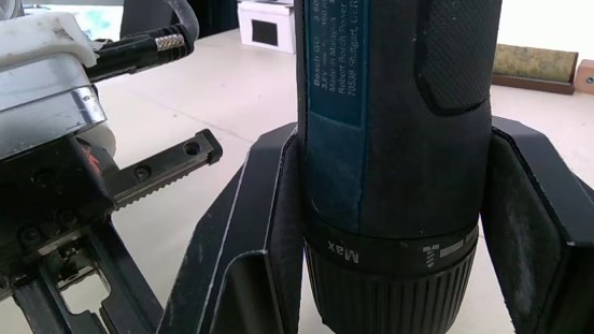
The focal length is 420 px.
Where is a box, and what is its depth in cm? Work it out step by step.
Location: (266, 20)
Endpoints: (266, 0), (266, 47)
Size in pixels = 47 - 0 = 47 px
Actual size ~ 7.8 cm
Depth = focal length * actual size / size in pixels = 420 * 7.8 / 47 = 69.7 cm
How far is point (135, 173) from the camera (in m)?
0.14
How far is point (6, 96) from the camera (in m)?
0.11
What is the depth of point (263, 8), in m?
0.69
